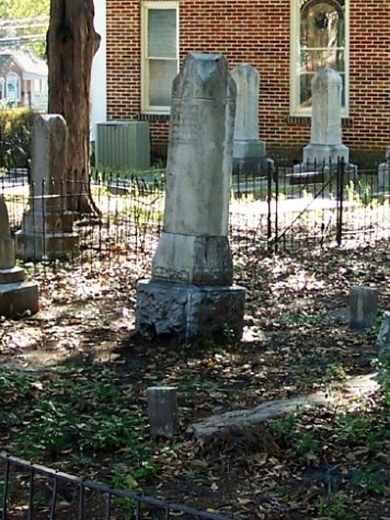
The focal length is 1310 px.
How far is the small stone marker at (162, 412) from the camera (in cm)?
740.6
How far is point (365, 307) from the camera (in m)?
10.500
